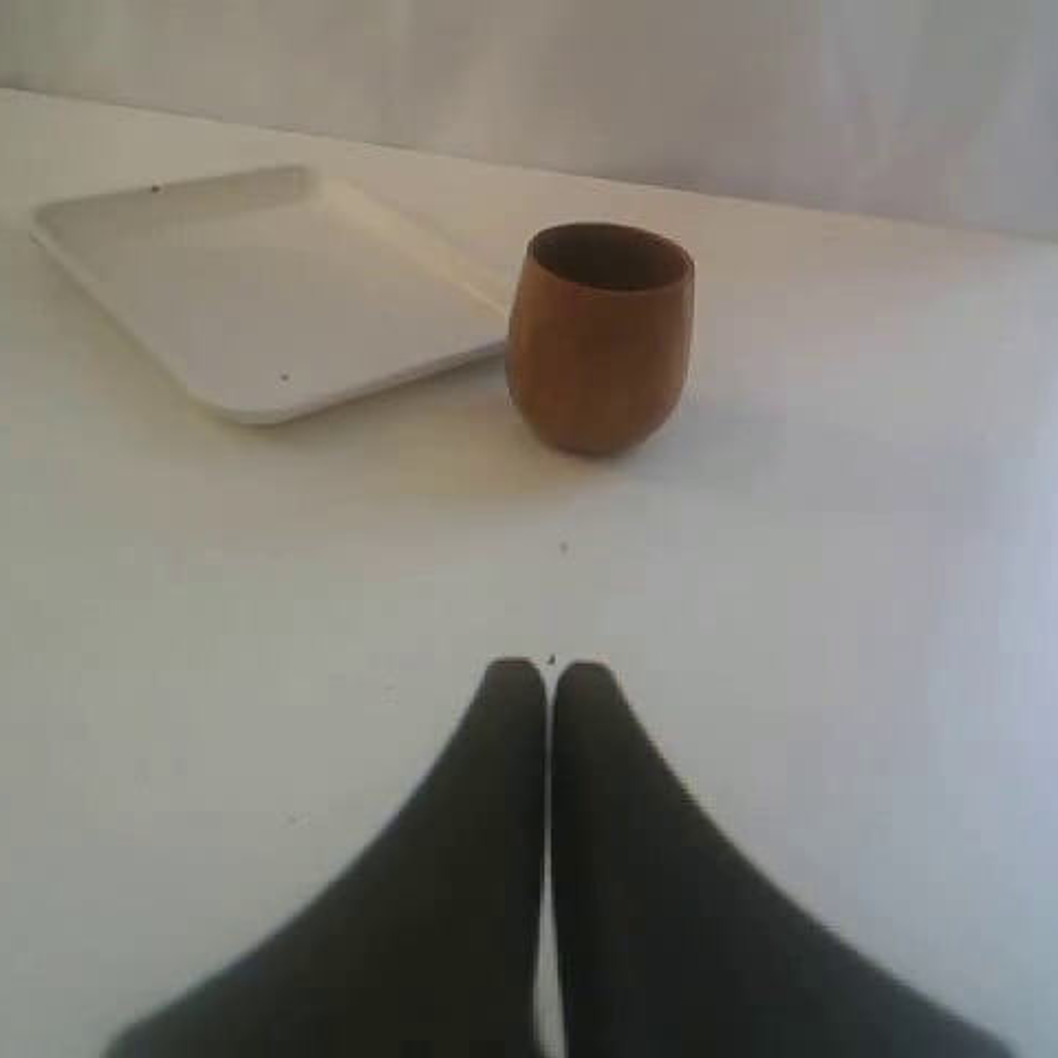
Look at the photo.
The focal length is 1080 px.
**Question:** What's nearer the camera in this picture, the white tray or the brown wooden cup? Answer in a sentence.
**Answer:** That's the brown wooden cup.

**Question:** Let's figure out how wide the brown wooden cup is. Roughly is fine. Answer in a sentence.
**Answer:** That'd be about 7 centimeters.

